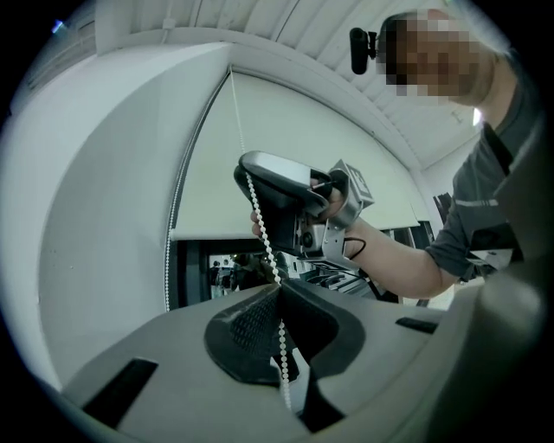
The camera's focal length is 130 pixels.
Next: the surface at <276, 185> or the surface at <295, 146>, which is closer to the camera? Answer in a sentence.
Comparing the surface at <276, 185> and the surface at <295, 146>, the smaller distance from the camera belongs to the surface at <276, 185>.
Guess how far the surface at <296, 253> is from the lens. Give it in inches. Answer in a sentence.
Along the camera's viewing axis, the surface at <296, 253> is 6.4 in out.
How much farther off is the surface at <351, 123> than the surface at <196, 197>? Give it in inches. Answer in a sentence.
How much farther the surface at <351, 123> is than the surface at <196, 197> from the camera: 28.8 in.
